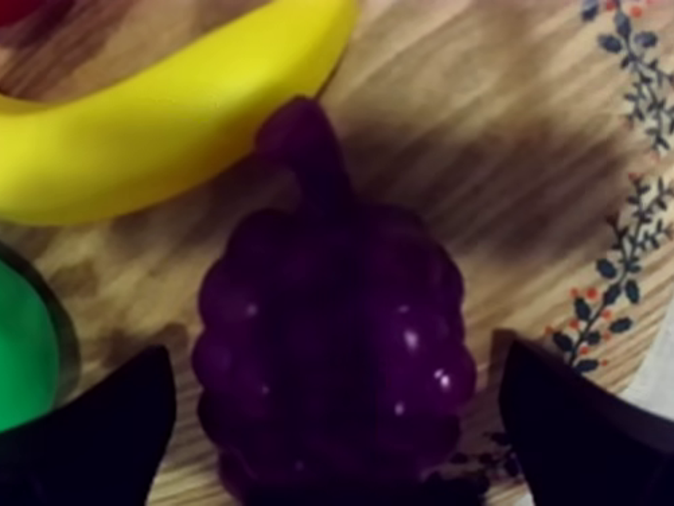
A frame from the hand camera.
### Where along the depth axis is the spot at pixel (211, 54), counting from the camera? Round it. Reply in plain English.
It's about 11 cm away.

### Where along the depth axis is the spot at pixel (241, 283), counting from the camera? Round it. Reply in plain English.
It's about 11 cm away.

### Where along the depth axis is the spot at pixel (92, 199), counting from the camera? Round it. Reply in plain English.
It's about 12 cm away.

### Where along the depth axis is the spot at pixel (59, 115), counting from the camera? Round it. Reply in plain English.
It's about 11 cm away.

### Where along the depth axis is the spot at pixel (78, 311), counting from the camera? Round it. Reply in plain English.
It's about 17 cm away.

